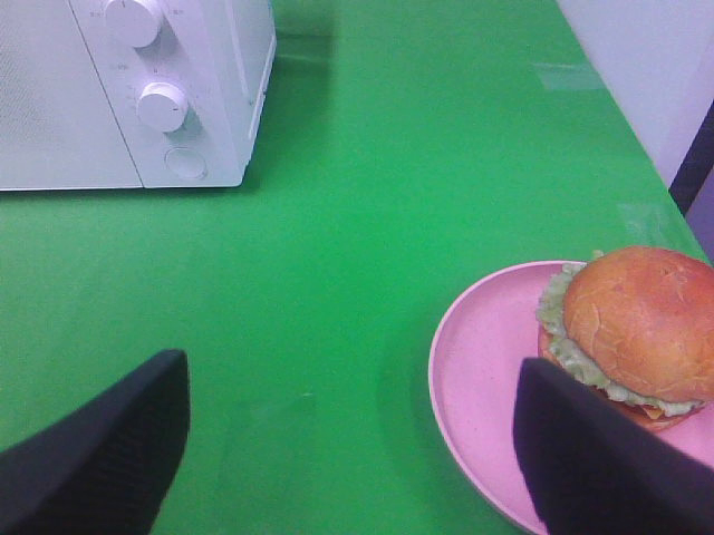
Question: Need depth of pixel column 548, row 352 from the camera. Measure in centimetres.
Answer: The camera is 36.3 centimetres from pixel column 548, row 352.

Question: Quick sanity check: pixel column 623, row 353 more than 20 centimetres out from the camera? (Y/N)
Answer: Y

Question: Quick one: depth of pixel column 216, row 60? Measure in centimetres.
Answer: 43.5 centimetres, roughly.

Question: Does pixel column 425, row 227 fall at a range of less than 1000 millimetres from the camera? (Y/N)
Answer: Y

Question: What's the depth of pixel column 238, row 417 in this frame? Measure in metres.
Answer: 0.377 metres or so.

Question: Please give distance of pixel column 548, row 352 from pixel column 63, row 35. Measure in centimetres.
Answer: Somewhere around 40.9 centimetres.

